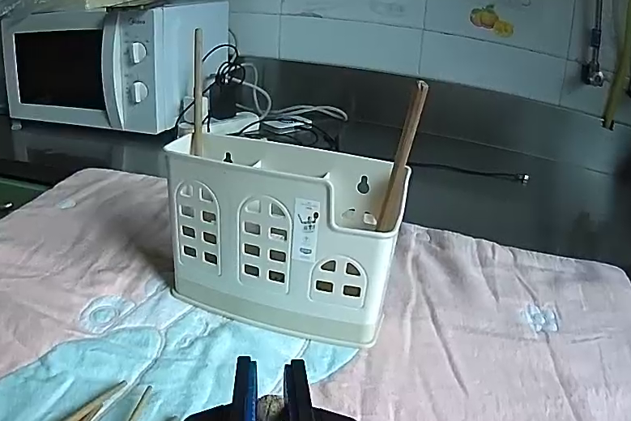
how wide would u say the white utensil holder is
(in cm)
18.8 centimetres
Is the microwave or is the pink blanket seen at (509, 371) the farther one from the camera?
The microwave
